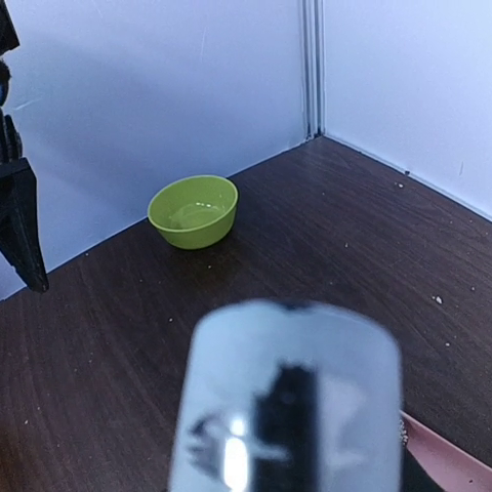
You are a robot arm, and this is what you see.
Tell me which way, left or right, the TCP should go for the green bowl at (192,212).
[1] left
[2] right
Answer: 1
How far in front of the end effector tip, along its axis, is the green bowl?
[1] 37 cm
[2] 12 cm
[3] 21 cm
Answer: 1
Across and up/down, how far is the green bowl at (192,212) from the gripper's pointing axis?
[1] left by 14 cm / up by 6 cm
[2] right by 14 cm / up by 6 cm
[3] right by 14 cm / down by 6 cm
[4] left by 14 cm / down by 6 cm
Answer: 4
